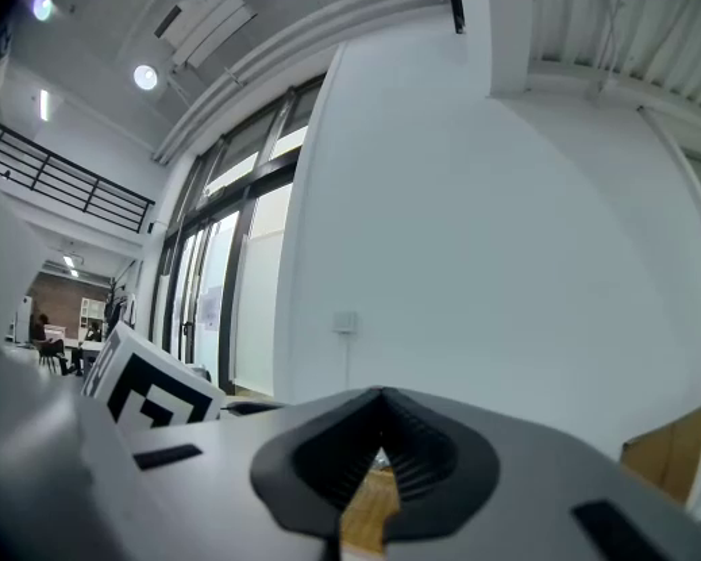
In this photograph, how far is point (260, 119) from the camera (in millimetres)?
2719

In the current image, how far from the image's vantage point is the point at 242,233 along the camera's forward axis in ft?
5.902

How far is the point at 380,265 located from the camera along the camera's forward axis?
2.569 ft

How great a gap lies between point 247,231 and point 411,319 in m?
1.742

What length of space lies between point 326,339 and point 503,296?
2.240ft

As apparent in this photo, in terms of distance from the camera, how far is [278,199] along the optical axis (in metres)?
1.766

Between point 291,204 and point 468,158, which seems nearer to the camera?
point 468,158

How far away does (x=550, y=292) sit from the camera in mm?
472

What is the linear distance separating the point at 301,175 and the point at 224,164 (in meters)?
2.588

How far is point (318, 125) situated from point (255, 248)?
108.6cm

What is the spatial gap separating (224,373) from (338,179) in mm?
1726

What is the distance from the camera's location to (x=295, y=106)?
2.364 meters

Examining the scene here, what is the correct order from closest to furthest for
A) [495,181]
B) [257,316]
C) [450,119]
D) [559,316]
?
1. [559,316]
2. [495,181]
3. [450,119]
4. [257,316]

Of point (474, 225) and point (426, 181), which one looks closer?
point (474, 225)

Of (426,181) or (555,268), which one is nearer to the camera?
(555,268)

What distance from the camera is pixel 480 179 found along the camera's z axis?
66.9 cm

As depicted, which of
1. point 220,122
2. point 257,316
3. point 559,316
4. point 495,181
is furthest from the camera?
point 220,122

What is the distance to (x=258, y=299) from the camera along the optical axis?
154.9 cm

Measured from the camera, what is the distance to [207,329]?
182.0 centimetres

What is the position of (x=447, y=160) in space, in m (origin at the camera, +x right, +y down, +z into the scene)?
(0.409, -0.536, 0.752)

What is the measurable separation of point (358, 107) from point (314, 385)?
5.294 feet

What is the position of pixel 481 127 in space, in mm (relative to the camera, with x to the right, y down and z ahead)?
(593, -743, 711)

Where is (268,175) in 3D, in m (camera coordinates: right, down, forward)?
(-0.781, -0.964, 1.748)
